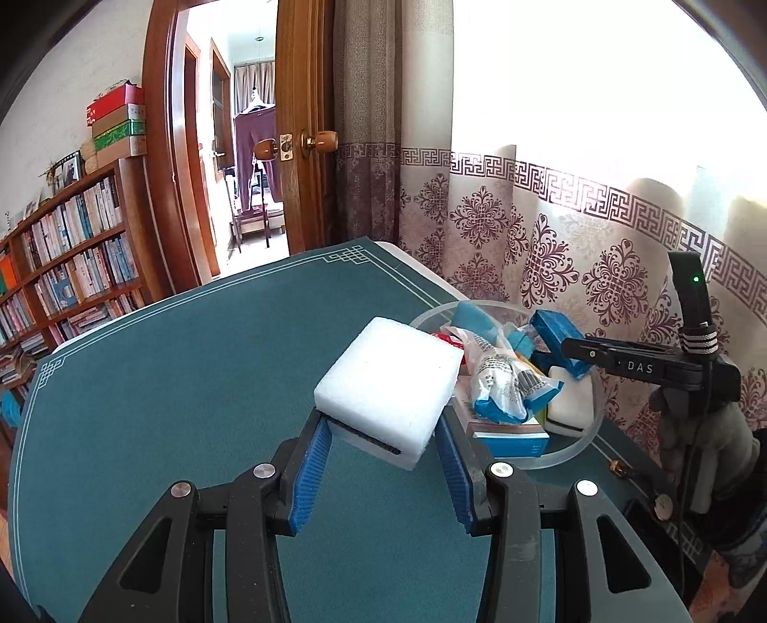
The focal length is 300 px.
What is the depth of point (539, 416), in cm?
22.7
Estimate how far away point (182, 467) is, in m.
0.21
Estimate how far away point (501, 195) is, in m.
0.55
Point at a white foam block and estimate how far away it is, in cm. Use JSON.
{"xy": [389, 386], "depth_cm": 10.8}
